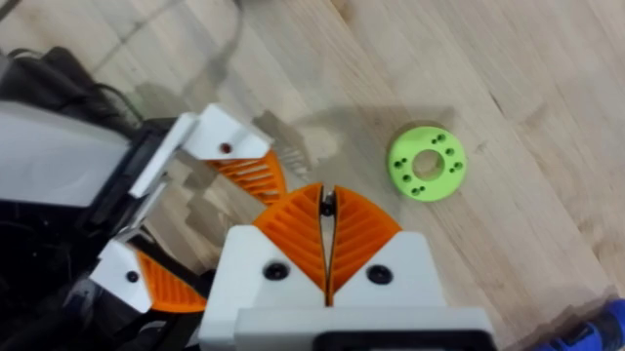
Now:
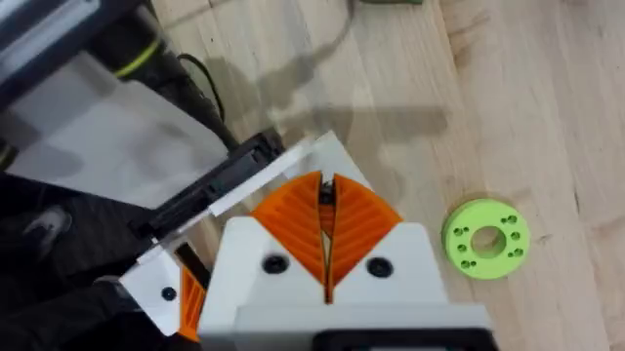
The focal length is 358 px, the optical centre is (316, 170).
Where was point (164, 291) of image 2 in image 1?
[127, 275]
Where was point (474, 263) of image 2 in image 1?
[422, 188]
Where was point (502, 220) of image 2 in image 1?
[433, 142]
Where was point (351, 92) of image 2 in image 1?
[264, 74]
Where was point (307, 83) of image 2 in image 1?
[225, 79]
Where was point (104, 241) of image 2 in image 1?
hidden
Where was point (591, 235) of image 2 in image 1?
[521, 129]
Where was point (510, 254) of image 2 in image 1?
[451, 170]
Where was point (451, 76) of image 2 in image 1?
[345, 31]
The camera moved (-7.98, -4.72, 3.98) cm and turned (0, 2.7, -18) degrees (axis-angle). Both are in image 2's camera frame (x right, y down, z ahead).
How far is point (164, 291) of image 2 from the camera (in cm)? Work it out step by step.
In image 1: (127, 275)
Lens distortion: small
With the camera's turn undone = (127, 275) rotated by (0, -2.7, 18) degrees = (81, 210)
Disparity in x = 81 - 164 = -83 px
Pixels from centre = 81 - 316 = -235 px
Depth = (focal length * move right - pixels from centre * move ahead) / disparity = (358 * (-7.98) - (-235) * 3.98) / (-83) = (-2856.84 - (-935.3)) / (-83) = -1921.54 / (-83) = 23.2 cm
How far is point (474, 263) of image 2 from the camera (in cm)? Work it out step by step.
In image 1: (422, 188)
Lens distortion: small
With the camera's turn undone = (422, 188) rotated by (0, -2.7, 18) degrees = (394, 217)
Disparity in x = 394 - 474 = -80 px
Pixels from centre = 394 - 316 = 78 px
Depth = (focal length * move right - pixels from centre * move ahead) / disparity = (358 * (-7.98) - 78 * 3.98) / (-80) = (-2856.84 - 310.44) / (-80) = -3167.28 / (-80) = 39.6 cm
